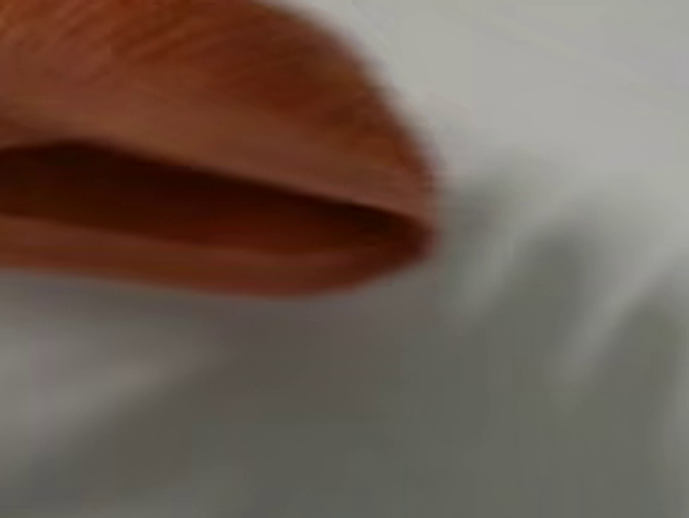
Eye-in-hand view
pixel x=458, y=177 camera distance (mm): 234
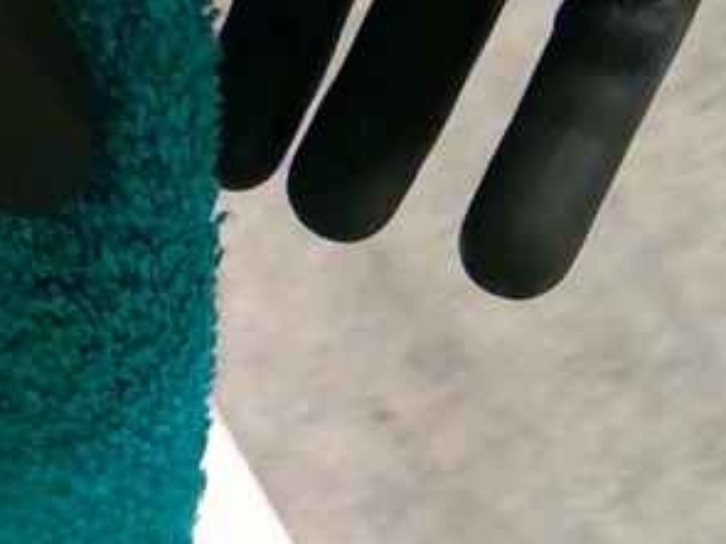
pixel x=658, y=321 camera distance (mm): 605
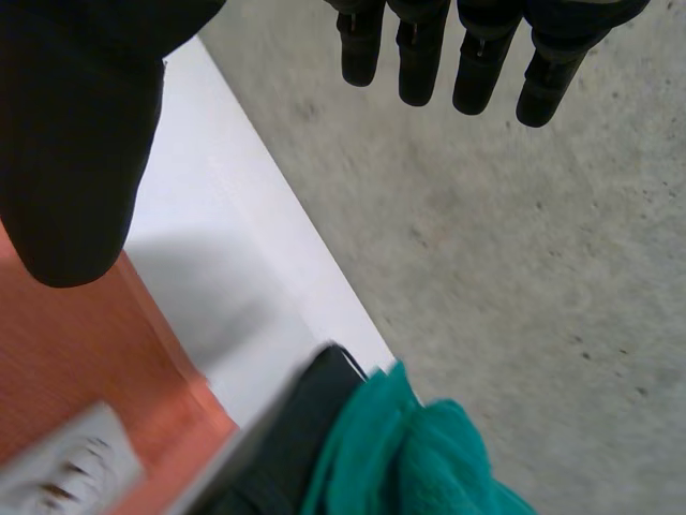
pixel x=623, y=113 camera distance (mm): 447
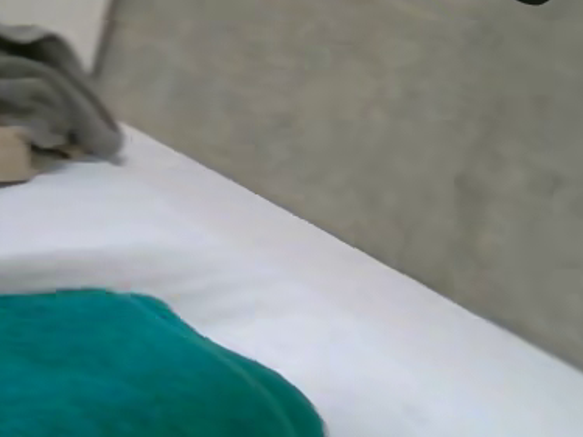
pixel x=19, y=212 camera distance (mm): 453
